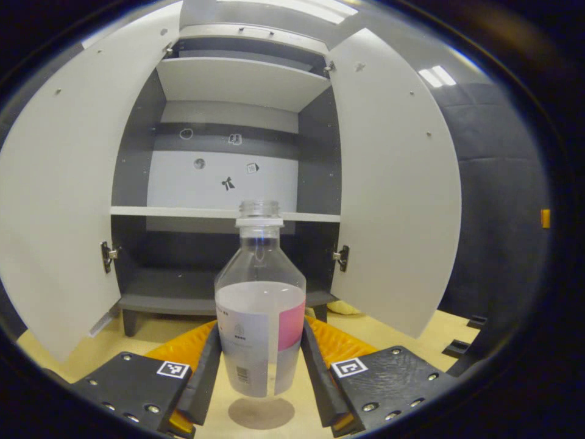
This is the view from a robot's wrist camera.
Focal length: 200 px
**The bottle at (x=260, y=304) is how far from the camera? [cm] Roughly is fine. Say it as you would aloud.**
nine centimetres

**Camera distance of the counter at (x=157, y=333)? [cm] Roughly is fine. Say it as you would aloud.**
thirty centimetres

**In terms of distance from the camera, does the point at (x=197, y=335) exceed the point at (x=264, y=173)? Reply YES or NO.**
NO

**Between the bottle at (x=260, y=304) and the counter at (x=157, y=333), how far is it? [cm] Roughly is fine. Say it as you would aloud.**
forty-four centimetres

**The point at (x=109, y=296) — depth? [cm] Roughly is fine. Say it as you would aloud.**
twenty centimetres

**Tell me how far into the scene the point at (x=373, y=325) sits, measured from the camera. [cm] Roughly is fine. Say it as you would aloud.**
forty-nine centimetres

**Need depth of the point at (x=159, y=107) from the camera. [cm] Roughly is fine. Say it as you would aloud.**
forty-two centimetres

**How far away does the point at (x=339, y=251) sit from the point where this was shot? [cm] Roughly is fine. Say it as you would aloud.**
forty-two centimetres

